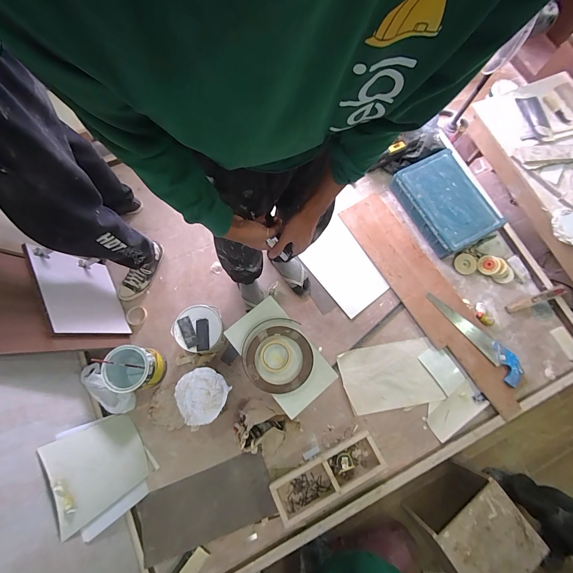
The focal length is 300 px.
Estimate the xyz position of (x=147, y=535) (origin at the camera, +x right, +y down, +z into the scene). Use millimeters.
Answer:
(-500, 899, 1081)

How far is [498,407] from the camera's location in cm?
126.5

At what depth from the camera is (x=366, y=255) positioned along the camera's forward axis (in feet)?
4.702

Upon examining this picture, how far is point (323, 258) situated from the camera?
1.474 meters

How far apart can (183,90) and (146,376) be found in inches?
40.77

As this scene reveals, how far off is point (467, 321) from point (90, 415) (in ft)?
5.219

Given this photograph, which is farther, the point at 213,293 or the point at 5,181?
the point at 213,293

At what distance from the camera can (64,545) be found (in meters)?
0.807

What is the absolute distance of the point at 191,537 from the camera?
1.098 metres

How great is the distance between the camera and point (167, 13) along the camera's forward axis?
205 millimetres

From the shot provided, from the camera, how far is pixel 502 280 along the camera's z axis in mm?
1456

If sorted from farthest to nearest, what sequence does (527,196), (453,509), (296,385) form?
(527,196), (453,509), (296,385)

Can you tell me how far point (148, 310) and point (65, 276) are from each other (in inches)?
13.16

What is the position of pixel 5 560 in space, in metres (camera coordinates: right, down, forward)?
(-0.621, 0.607, 0.662)

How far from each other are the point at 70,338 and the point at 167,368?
381mm

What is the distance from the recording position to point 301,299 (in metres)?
1.389

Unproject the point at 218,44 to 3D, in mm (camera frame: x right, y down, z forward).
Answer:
(-53, -188, 233)

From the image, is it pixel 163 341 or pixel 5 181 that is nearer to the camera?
pixel 5 181

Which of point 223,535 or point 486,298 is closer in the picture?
point 223,535

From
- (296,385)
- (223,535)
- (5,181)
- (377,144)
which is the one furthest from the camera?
(223,535)

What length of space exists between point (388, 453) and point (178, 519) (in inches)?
33.08

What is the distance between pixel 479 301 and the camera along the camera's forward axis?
4.696 ft

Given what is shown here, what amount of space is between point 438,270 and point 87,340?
1514mm
